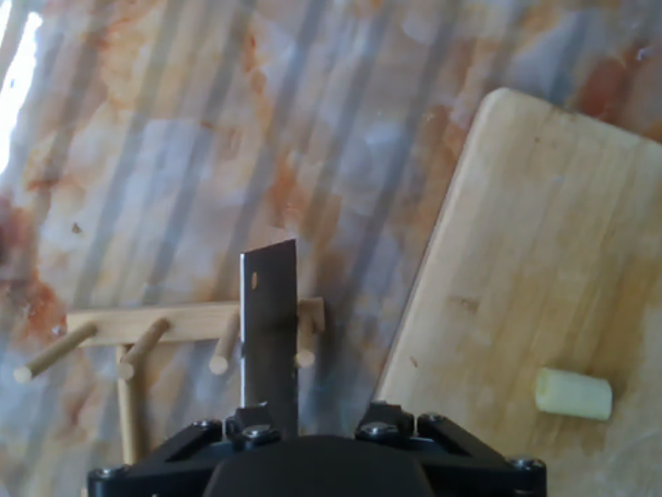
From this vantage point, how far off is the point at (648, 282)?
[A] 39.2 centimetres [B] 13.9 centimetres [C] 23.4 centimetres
A

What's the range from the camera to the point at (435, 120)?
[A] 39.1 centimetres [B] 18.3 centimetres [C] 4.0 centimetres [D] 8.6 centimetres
A

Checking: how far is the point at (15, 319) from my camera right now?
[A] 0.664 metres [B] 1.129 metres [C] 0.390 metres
C

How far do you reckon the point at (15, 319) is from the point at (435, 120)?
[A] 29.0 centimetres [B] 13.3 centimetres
A

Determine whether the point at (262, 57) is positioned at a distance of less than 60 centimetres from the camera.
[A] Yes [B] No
A

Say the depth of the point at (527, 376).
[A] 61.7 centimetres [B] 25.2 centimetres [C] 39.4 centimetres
C

